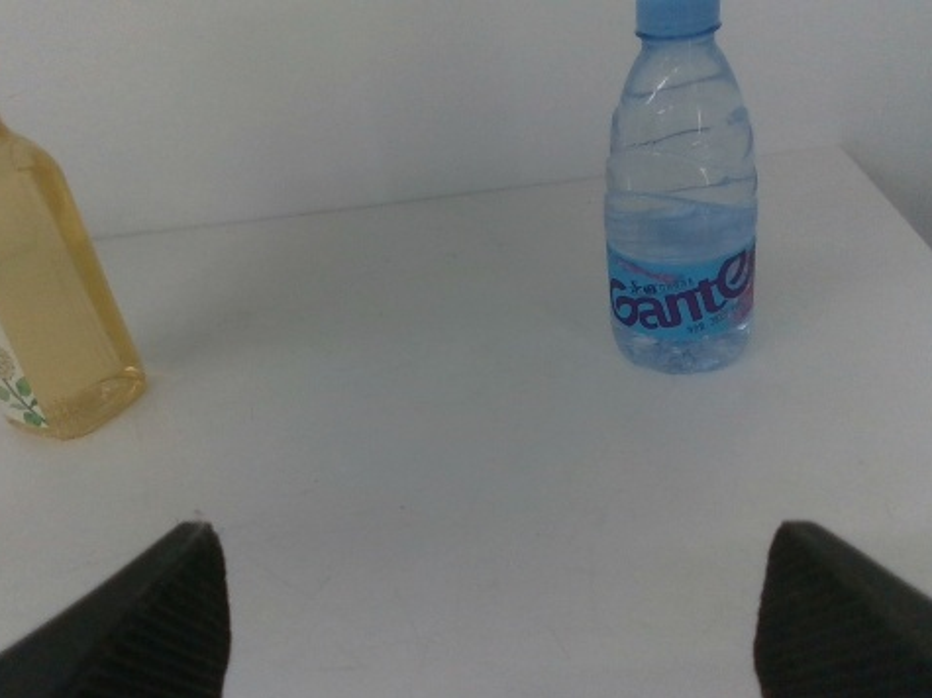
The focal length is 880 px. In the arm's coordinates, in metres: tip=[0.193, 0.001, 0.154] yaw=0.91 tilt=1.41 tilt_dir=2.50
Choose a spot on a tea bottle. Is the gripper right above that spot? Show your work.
Tea bottle: at (4, 255)
Where the gripper would land: below the image
Offset right in the image ≈ -0.203 m
Offset up in the image ≈ 0.266 m
Image right, in the arm's axes = (cos(yaw), sin(yaw)) = (cos(0.91), sin(0.91)) = (0.614, 0.790)
Image up, in the arm's axes = (-sin(yaw), cos(yaw)) = (-0.790, 0.614)
Move = offset right · image right + offset up · image up = -0.203 · (0.614, 0.790) + 0.266 · (-0.790, 0.614) = (-0.335, 0.003) m
Goal = tip + move = (0.193, 0.001) + (-0.335, 0.003) = (-0.142, 0.004) m
Length of the move = √((-0.335)² + 0.003²) = 0.335 m
Lined up (within 0.02 m)? 0.335 ≥ 0.02, so no
